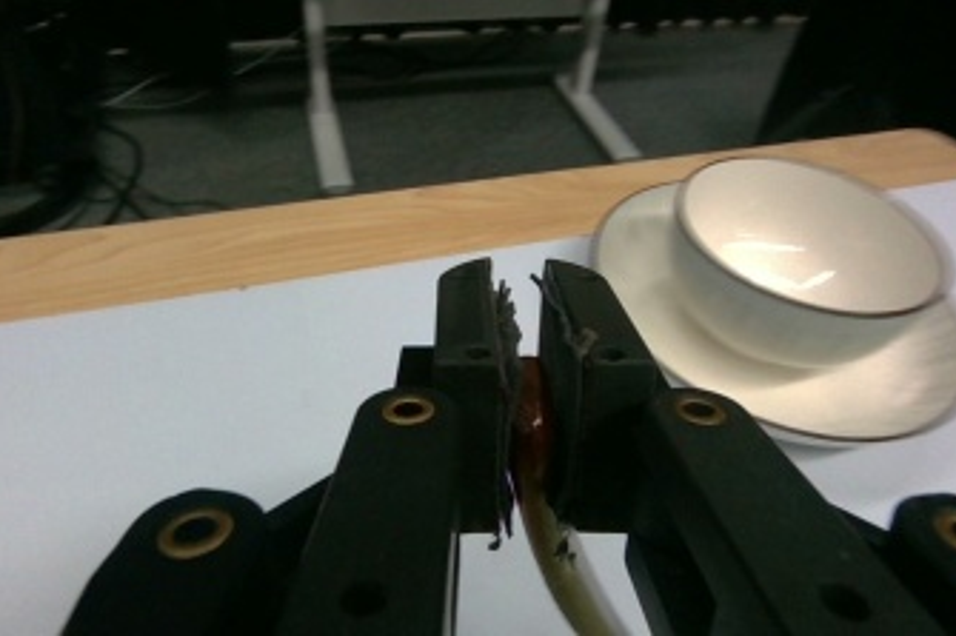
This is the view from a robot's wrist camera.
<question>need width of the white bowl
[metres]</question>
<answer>0.109</answer>
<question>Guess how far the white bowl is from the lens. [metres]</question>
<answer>0.313</answer>
